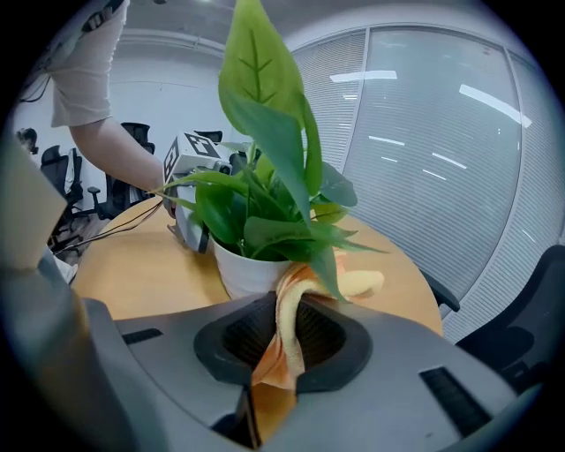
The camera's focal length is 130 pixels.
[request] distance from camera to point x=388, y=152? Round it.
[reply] 24 in.
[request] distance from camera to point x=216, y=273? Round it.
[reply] 8 in.
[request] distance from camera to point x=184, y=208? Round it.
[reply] 5 in.
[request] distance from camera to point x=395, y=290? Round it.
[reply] 9 in.
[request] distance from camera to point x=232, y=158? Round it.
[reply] 50 in.
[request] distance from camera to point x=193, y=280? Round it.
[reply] 7 in.
